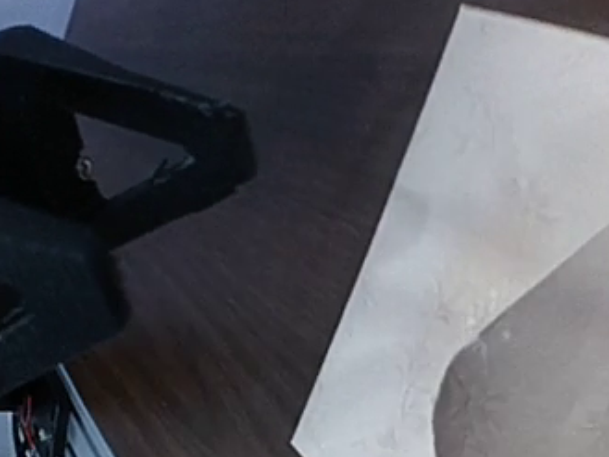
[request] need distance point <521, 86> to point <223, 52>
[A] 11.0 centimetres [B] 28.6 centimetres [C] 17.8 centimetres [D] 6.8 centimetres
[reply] C
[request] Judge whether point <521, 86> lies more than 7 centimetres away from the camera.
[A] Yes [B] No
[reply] A
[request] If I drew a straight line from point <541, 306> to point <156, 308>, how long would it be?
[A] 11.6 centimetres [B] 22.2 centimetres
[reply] B
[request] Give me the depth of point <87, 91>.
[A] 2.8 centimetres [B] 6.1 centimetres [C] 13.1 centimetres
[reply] C
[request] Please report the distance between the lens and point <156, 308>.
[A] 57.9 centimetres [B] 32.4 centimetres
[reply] B
